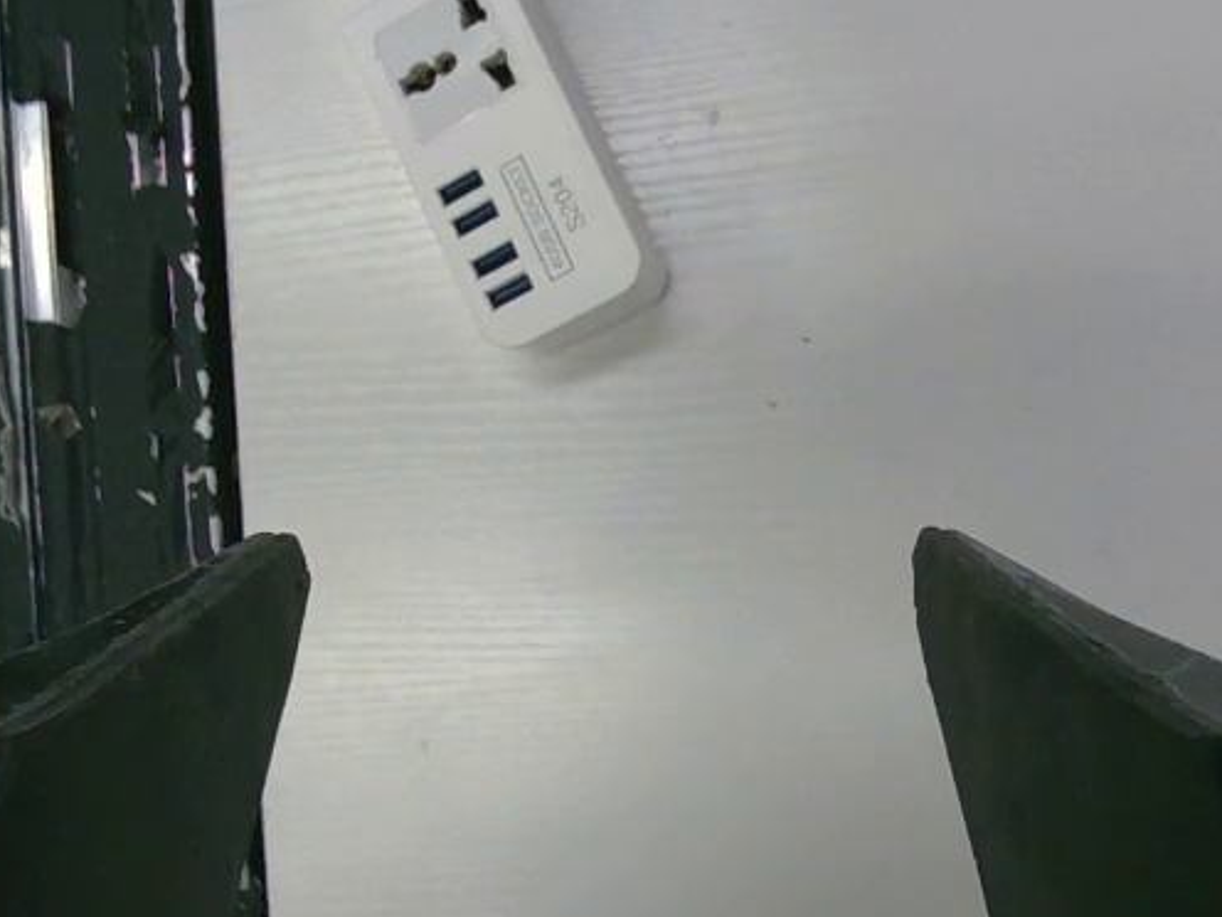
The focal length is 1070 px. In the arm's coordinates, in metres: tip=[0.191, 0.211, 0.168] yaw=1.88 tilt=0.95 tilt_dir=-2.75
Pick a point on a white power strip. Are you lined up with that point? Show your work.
White power strip: pixel (506, 156)
Where the gripper would land if it went straight down: (672, 519)
Error right in the image ≈ -0.041 m
Error up in the image ≈ 0.097 m
Image right, in the arm's axes = (cos(yaw), sin(yaw)) = (cos(1.88), sin(1.88)) = (-0.304, 0.953)
Image up, in the arm's axes = (-sin(yaw), cos(yaw)) = (-0.953, -0.304)
Move = error right · image right + error up · image up = -0.041 · (-0.304, 0.953) + 0.097 · (-0.953, -0.304) = (-0.080, -0.069) m
Target = tip + move = (0.191, 0.211) + (-0.080, -0.069) = (0.111, 0.142) m
Distance to move = √((-0.080)² + (-0.069)²) = 0.106 m
Lined up (within 0.02 m)? 0.106 ≥ 0.02, so no
